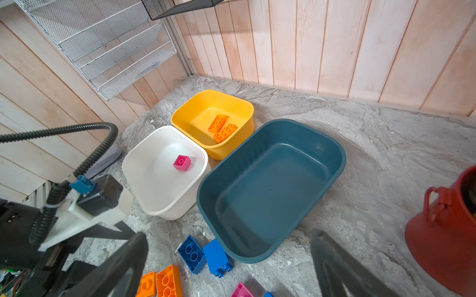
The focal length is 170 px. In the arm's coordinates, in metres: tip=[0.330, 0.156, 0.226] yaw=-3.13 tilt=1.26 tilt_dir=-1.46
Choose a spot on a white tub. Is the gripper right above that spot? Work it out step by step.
White tub: pixel (164, 187)
Going straight down, the gripper lands at: (269, 287)
Error right in the picture ≈ -0.228 m
Error up in the picture ≈ 0.198 m
Picture right, in the arm's axes = (cos(yaw), sin(yaw)) = (cos(-3.13), sin(-3.13)) = (-1.000, -0.012)
Picture up, in the arm's axes = (-sin(yaw), cos(yaw)) = (0.012, -1.000)
Move = error right · picture right + error up · picture up = -0.228 · (-1.000, -0.012) + 0.198 · (0.012, -1.000) = (0.230, -0.195) m
Target = tip + move = (0.330, 0.156) + (0.230, -0.195) = (0.560, -0.039) m
Distance to move = √(0.230² + (-0.195)²) = 0.302 m
Lined up (within 0.02 m)? 0.302 ≥ 0.02, so no
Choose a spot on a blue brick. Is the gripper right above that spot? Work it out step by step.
Blue brick: pixel (191, 252)
Going straight down, the gripper lands at: (269, 287)
Error right in the picture ≈ -0.122 m
Error up in the picture ≈ 0.047 m
Picture right, in the arm's axes = (cos(yaw), sin(yaw)) = (cos(-3.13), sin(-3.13)) = (-1.000, -0.012)
Picture up, in the arm's axes = (-sin(yaw), cos(yaw)) = (0.012, -1.000)
Move = error right · picture right + error up · picture up = -0.122 · (-1.000, -0.012) + 0.047 · (0.012, -1.000) = (0.123, -0.046) m
Target = tip + move = (0.330, 0.156) + (0.123, -0.046) = (0.453, 0.110) m
Distance to move = √(0.123² + (-0.046)²) = 0.131 m
Lined up (within 0.02 m)? 0.131 ≥ 0.02, so no
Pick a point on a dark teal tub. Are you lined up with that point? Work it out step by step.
Dark teal tub: pixel (263, 188)
Going straight down, the gripper lands at: (269, 287)
Error right in the picture ≈ 0.017 m, after correcting for the viewing angle (in raw pixels, the point is left of the landing spot)
Error up in the picture ≈ 0.145 m
Picture right, in the arm's axes = (cos(yaw), sin(yaw)) = (cos(-3.13), sin(-3.13)) = (-1.000, -0.012)
Picture up, in the arm's axes = (-sin(yaw), cos(yaw)) = (0.012, -1.000)
Move = error right · picture right + error up · picture up = 0.017 · (-1.000, -0.012) + 0.145 · (0.012, -1.000) = (-0.015, -0.145) m
Target = tip + move = (0.330, 0.156) + (-0.015, -0.145) = (0.315, 0.011) m
Distance to move = √((-0.015)² + (-0.145)²) = 0.146 m
Lined up (within 0.02 m)? 0.146 ≥ 0.02, so no
